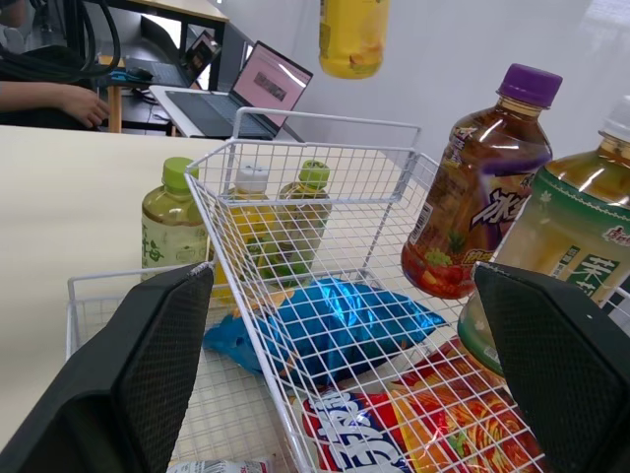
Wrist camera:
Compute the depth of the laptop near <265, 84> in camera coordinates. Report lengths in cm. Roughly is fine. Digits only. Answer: 120
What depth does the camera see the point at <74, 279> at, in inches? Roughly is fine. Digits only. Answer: 11
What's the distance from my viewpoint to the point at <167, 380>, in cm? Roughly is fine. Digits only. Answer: 7
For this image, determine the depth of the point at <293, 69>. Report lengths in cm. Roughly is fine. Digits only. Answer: 114
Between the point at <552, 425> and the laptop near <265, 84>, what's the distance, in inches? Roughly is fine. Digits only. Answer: 49
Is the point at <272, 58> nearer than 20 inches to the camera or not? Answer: no
